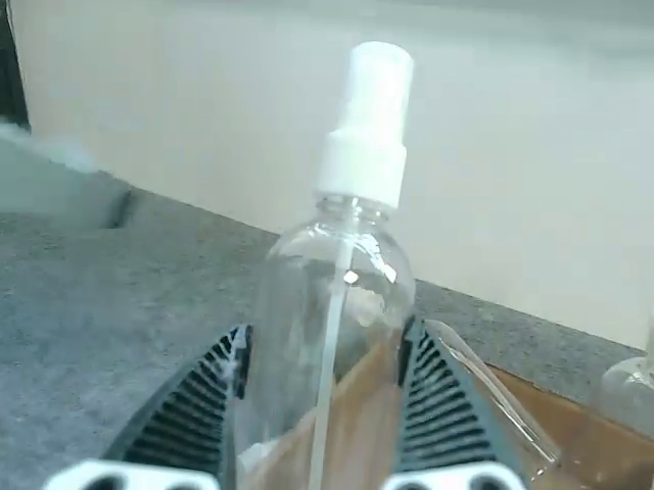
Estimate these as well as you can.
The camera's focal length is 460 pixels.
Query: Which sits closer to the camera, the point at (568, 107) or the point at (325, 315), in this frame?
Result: point at (325, 315)
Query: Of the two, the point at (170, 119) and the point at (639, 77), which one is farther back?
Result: point at (170, 119)
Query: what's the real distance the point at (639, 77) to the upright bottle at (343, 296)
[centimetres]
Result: 29.5
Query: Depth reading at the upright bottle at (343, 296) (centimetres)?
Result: 13.0
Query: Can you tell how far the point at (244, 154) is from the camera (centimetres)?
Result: 47.2
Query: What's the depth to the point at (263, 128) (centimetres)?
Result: 45.2
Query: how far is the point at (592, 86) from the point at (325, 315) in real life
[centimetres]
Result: 29.4
